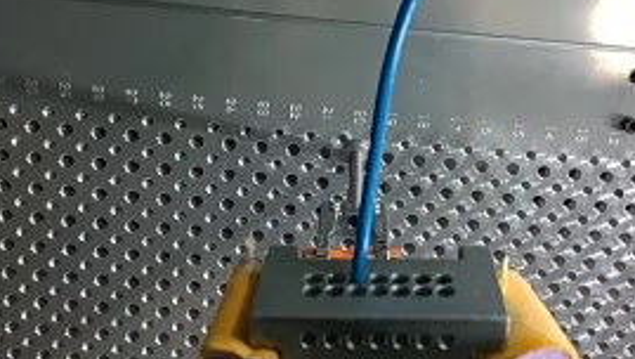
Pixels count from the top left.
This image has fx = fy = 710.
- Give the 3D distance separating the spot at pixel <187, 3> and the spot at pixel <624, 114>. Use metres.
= 0.273
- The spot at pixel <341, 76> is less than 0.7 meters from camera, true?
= yes
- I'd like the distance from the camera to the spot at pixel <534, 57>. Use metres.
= 0.423
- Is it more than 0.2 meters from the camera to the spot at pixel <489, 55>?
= yes
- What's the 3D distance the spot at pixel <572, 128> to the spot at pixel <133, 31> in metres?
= 0.273
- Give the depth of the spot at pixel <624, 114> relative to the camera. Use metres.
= 0.430
